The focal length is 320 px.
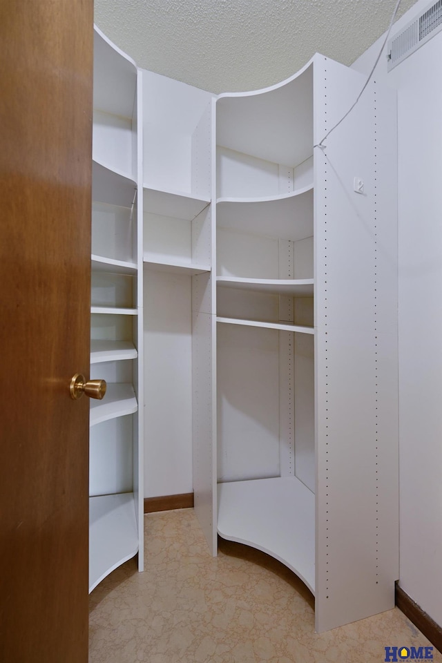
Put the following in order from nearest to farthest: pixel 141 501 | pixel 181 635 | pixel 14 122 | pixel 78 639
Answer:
1. pixel 14 122
2. pixel 78 639
3. pixel 181 635
4. pixel 141 501

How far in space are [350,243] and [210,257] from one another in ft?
2.17

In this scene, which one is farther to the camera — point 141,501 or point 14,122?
point 141,501

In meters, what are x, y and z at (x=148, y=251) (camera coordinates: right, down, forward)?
(-0.42, -0.46, 1.83)

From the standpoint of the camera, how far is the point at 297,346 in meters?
2.07

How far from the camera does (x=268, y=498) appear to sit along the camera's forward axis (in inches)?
72.5

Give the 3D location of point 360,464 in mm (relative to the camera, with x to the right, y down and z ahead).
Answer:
(553, 528, 1272)

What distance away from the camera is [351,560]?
1.24m

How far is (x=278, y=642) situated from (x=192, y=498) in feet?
2.94

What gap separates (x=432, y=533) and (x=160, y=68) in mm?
2548

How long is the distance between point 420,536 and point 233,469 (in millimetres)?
1034

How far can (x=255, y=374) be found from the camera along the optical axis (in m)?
2.05

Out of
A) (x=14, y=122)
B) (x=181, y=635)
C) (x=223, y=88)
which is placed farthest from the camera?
(x=223, y=88)

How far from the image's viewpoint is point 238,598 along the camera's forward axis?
1349 mm

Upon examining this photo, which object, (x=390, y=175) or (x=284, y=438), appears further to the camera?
(x=284, y=438)

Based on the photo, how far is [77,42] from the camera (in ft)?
2.33

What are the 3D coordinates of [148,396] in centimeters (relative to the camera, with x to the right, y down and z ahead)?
(-42, 38, 188)

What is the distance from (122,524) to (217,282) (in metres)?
1.28

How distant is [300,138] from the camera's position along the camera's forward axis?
176cm

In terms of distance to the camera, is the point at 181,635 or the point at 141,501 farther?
the point at 141,501

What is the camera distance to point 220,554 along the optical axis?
5.25 feet

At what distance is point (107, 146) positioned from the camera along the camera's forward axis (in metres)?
1.73

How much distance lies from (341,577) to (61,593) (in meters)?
1.04
